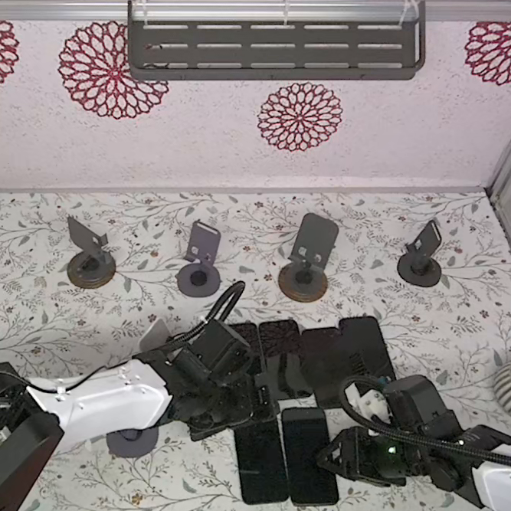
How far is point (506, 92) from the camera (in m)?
1.11
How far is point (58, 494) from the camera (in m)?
0.84
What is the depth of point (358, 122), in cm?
116.6
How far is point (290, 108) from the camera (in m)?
1.14
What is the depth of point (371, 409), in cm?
82.5
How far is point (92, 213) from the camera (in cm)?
120.4
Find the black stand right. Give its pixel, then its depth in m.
(417, 266), 1.072 m
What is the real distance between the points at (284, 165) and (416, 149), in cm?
28.0
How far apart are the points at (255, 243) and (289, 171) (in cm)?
20.9
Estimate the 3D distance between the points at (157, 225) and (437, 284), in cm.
56.2
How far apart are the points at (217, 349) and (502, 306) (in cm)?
64.2
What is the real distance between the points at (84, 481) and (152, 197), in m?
0.60
